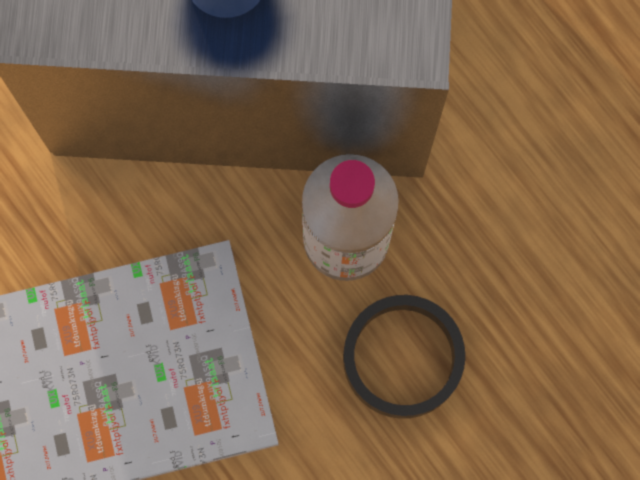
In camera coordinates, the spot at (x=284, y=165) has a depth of 119 cm.
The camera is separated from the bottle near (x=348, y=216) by 103 cm.
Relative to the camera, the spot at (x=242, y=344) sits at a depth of 116 cm.
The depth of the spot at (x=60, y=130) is 113 cm.
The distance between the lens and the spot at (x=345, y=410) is 116 cm.
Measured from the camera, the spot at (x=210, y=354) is 116 cm away.
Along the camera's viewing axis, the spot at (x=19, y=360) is 115 cm out.
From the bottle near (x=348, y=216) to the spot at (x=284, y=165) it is 17 cm.
